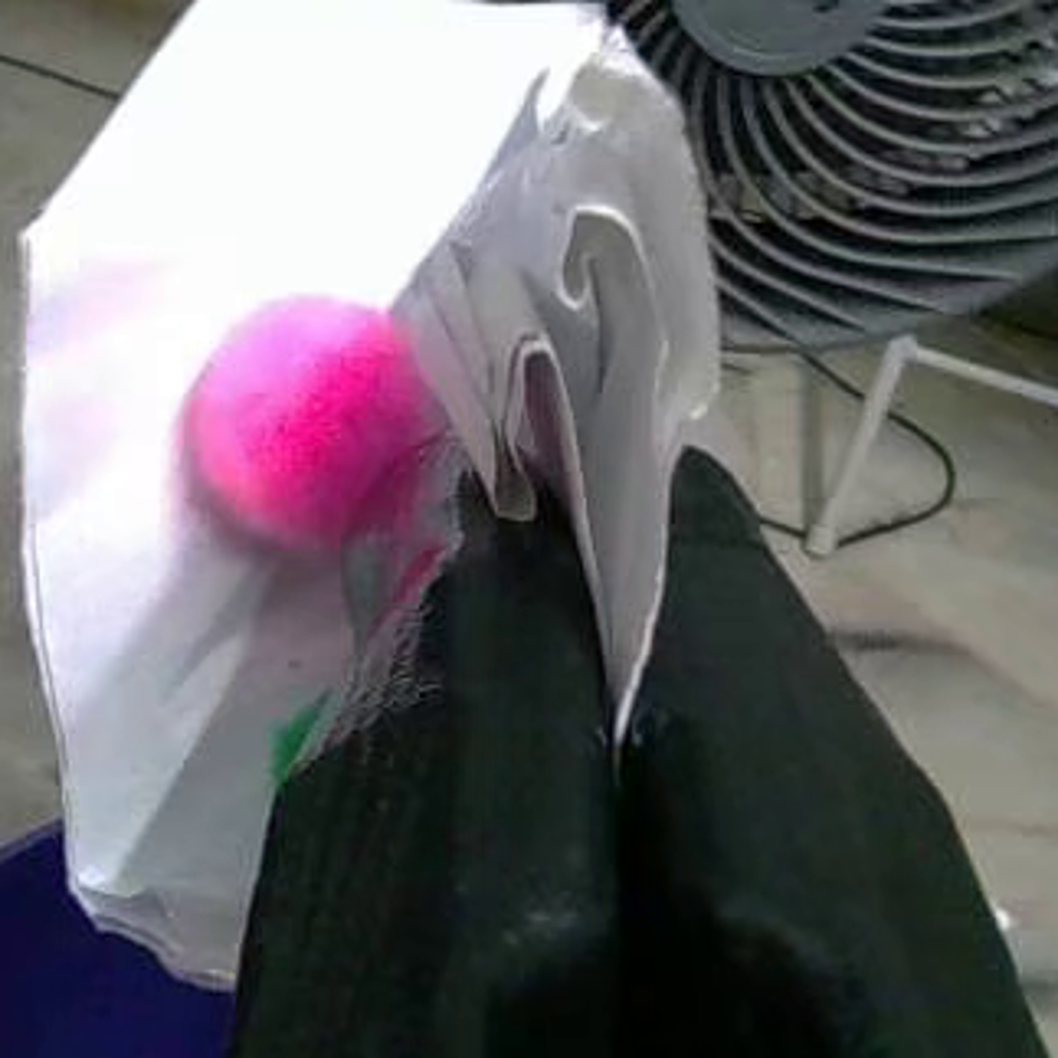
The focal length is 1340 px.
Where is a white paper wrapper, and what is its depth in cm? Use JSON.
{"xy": [470, 168], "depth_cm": 12.3}
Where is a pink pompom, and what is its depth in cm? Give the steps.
Pixel: (309, 411)
Edge pixels: (264, 534), (349, 307)
Apparent size = √((349 − 264)² + (534 − 307)²) = 242 px
True size ≈ 2.1 cm
Depth = focal length × true size / apparent size = 1340 × 2.1 / 242 = 11.6 cm
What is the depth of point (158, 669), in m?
0.111
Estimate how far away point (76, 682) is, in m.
0.110
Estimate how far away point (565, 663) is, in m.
0.065
